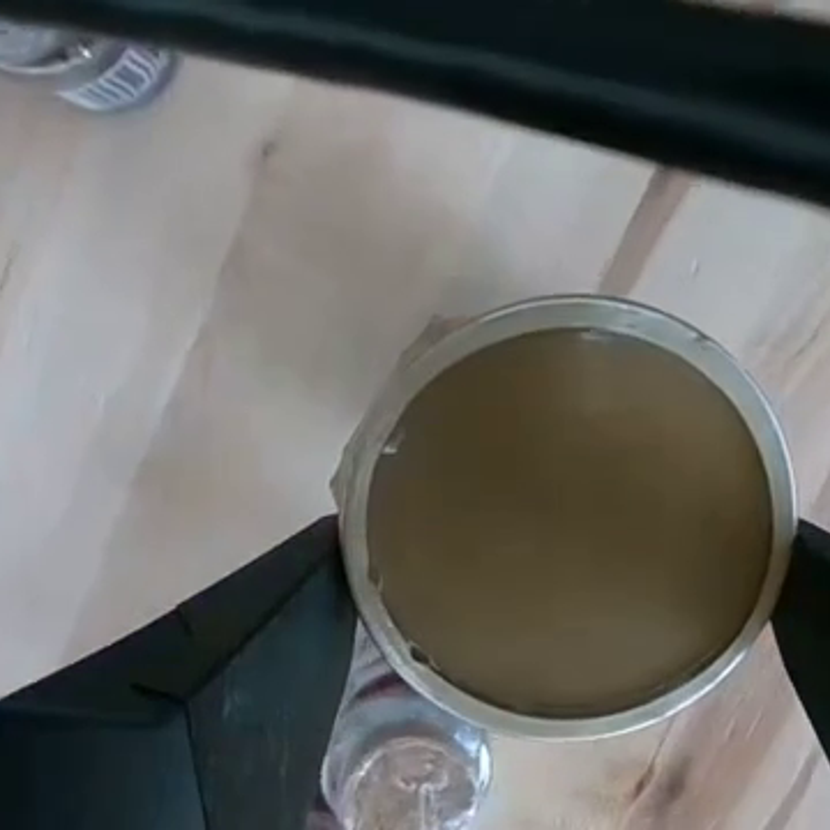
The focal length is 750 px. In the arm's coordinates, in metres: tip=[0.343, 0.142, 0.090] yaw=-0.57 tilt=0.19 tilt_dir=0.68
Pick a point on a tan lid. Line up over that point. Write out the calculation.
Tan lid: at (561, 519)
Where the gripper would land: (564, 547)
Offset right in the picture ≈ -0.003 m
Offset up in the picture ≈ 0.008 m
Picture right, in the arm's axes = (cos(yaw), sin(yaw)) = (cos(-0.57), sin(-0.57)) = (0.842, -0.540)
Picture up, in the arm's axes = (-sin(yaw), cos(yaw)) = (0.540, 0.842)
Move = offset right · picture right + offset up · picture up = -0.003 · (0.842, -0.540) + 0.008 · (0.540, 0.842) = (0.002, 0.008) m
Goal = tip + move = (0.343, 0.142) + (0.002, 0.008) = (0.345, 0.150) m
Distance to move = √(0.002² + 0.008²) = 0.008 m
Lined up before moving (within 0.02 m)? 0.008 < 0.02, so yes
